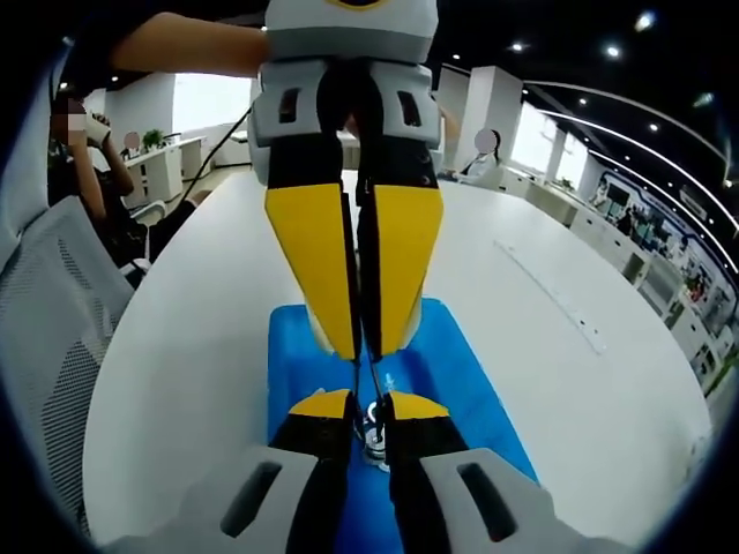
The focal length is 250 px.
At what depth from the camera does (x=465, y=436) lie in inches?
5.04

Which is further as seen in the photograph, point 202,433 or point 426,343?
point 426,343

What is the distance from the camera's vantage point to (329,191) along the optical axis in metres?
0.06

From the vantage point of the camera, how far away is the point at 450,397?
150 millimetres

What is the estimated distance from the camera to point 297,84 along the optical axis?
0.07 metres

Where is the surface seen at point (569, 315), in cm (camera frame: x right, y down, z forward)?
(29.5, 4.9, 27.3)

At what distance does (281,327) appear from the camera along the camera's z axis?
0.464ft

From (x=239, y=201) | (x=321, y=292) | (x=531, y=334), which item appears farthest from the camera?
(x=239, y=201)

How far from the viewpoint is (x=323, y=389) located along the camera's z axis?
0.16 m

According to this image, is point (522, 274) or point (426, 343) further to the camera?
point (522, 274)

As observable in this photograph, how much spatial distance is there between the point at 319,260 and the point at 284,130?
4.6 centimetres

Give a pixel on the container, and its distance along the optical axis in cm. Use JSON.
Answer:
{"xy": [462, 369], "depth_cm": 14.4}

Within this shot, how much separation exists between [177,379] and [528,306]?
0.39 meters

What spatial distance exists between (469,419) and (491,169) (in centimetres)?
229.7

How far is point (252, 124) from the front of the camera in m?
0.07

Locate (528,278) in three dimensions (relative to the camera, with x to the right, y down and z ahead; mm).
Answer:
(252, -7, 336)

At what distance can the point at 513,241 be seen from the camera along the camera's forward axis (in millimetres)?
451

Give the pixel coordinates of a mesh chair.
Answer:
[47, 345]

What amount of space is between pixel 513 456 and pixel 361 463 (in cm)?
8.9
